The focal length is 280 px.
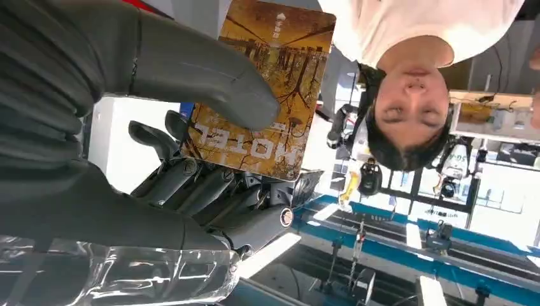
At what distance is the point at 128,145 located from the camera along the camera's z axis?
2790mm

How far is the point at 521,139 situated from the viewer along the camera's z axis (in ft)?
6.856

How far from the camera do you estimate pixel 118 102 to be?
2680mm

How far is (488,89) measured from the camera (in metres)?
1.958
